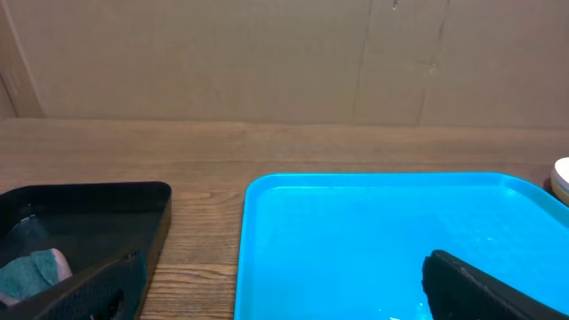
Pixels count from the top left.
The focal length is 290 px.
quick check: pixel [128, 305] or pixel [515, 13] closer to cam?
Pixel [128, 305]
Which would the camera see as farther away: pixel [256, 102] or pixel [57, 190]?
Pixel [256, 102]
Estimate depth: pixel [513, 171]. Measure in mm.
473mm
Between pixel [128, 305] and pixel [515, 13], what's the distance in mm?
724mm
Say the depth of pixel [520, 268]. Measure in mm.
300mm
